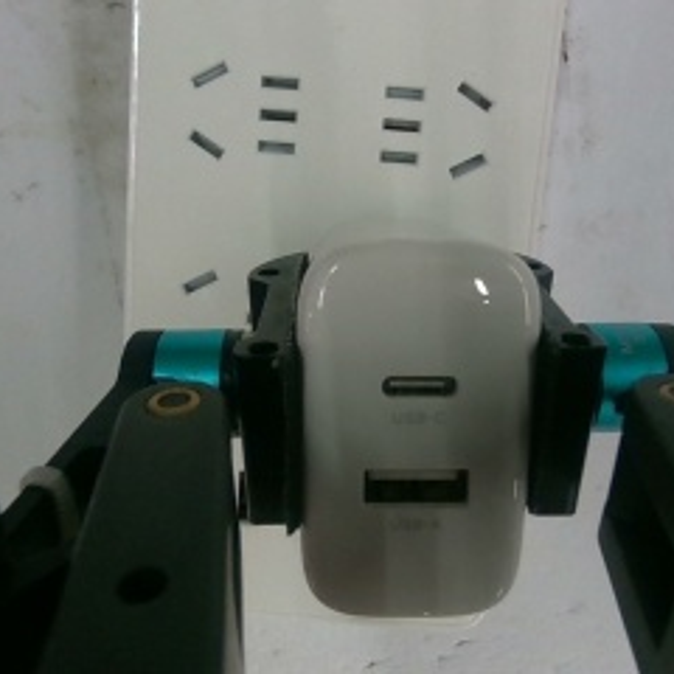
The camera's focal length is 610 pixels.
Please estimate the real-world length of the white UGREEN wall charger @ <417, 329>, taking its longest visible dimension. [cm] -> 5.9 cm
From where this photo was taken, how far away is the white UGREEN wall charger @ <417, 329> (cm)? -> 8.7 cm
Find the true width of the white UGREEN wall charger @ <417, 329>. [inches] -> 1.3 in
